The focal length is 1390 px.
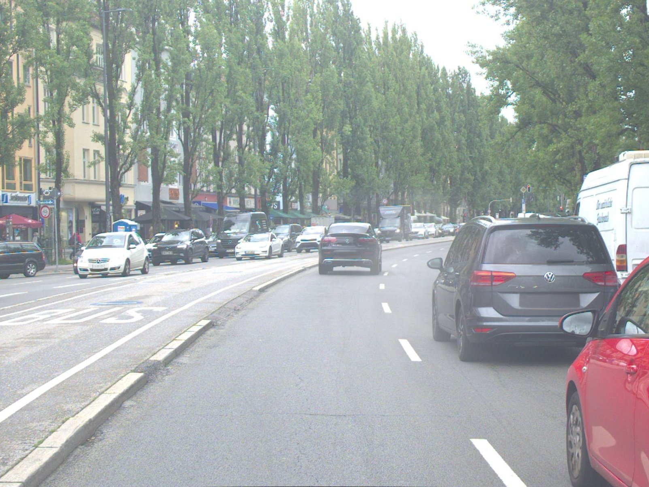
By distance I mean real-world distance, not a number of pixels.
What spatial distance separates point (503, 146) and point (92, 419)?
5731cm

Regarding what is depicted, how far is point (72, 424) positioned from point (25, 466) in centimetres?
162

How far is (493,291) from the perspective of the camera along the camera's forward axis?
14.7 meters

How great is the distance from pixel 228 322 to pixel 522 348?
709 cm

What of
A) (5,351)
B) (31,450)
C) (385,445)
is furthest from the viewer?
(5,351)

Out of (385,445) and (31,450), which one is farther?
(385,445)

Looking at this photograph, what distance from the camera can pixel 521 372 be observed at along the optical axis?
14.5 m

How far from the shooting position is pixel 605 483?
25.1 ft

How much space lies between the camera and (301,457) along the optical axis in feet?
29.4

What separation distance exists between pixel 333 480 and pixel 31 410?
3.24 metres

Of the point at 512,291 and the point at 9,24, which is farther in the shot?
the point at 9,24

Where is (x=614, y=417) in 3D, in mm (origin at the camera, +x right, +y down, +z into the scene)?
(1440, 858, 6919)

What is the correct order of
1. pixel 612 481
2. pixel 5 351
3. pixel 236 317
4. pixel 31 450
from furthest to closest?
pixel 236 317
pixel 5 351
pixel 31 450
pixel 612 481

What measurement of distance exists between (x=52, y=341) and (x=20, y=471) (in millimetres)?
9292

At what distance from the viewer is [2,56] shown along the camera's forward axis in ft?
210

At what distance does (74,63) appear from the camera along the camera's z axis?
231ft

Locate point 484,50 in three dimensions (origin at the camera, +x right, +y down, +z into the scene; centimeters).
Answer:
(717, -857, 6233)

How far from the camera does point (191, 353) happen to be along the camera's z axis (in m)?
16.3

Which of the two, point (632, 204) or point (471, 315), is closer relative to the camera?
point (471, 315)

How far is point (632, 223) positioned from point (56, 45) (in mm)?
55571

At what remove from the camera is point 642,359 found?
6.51 m

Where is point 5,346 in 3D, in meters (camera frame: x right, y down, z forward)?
(-3.76, 1.20, 16.35)

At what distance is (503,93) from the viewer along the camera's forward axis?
6213 centimetres
